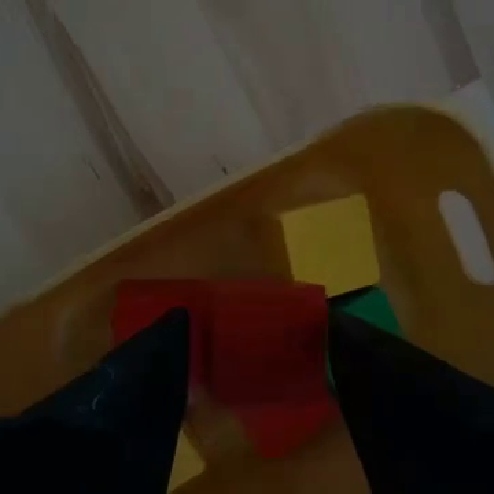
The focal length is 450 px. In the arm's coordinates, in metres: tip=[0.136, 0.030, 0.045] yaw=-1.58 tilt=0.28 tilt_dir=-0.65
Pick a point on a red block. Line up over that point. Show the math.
Red block: at (251, 364)
Going straight down, the gripper lands at: (266, 326)
Gap right in the image ~ -0.006 m
Gap up in the image ~ -0.004 m
Image right, in the arm's axes = (cos(yaw), sin(yaw)) = (cos(-1.58), sin(-1.58)) = (-0.009, -1.000)
Image up, in the arm's axes = (-sin(yaw), cos(yaw)) = (1.000, -0.009)
Move = gap right * image right + gap up * image up = -0.006 * (-0.009, -1.000) + (-0.004) * (1.000, -0.009) = (-0.004, 0.006) m
New position = tip + move = (0.136, 0.030) + (-0.004, 0.006) = (0.132, 0.036) m
Distance to move = sqrt((-0.004)**2 + 0.006**2) = 0.007 m
Lined up already (within 0.02 m)? 0.007 < 0.02, so yes
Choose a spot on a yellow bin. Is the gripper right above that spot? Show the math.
Yellow bin: at (424, 179)
Going straight down, the gripper lands at: (266, 326)
Gap right in the image ~ 0.054 m
Gap up in the image ~ 0.037 m
Image right, in the arm's axes = (cos(yaw), sin(yaw)) = (cos(-1.58), sin(-1.58)) = (-0.009, -1.000)
Image up, in the arm's axes = (-sin(yaw), cos(yaw)) = (1.000, -0.009)
Move = gap right * image right + gap up * image up = 0.054 * (-0.009, -1.000) + 0.037 * (1.000, -0.009) = (0.037, -0.054) m
New position = tip + move = (0.136, 0.030) + (0.037, -0.054) = (0.173, -0.024) m
Distance to move = sqrt(0.037**2 + (-0.054)**2) = 0.065 m
Lined up (within 0.02 m)? 0.065 >= 0.02, so no
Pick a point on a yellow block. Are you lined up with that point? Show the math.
Yellow block: at (331, 240)
Going straight down, the gripper lands at: (266, 326)
Gap right in the image ~ 0.029 m
Gap up in the image ~ 0.018 m
Image right, in the arm's axes = (cos(yaw), sin(yaw)) = (cos(-1.58), sin(-1.58)) = (-0.009, -1.000)
Image up, in the arm's axes = (-sin(yaw), cos(yaw)) = (1.000, -0.009)
Move = gap right * image right + gap up * image up = 0.029 * (-0.009, -1.000) + 0.018 * (1.000, -0.009) = (0.018, -0.029) m
New position = tip + move = (0.136, 0.030) + (0.018, -0.029) = (0.154, 0.001) m
Distance to move = sqrt(0.018**2 + (-0.029)**2) = 0.034 m
Lined up (within 0.02 m)? 0.034 >= 0.02, so no
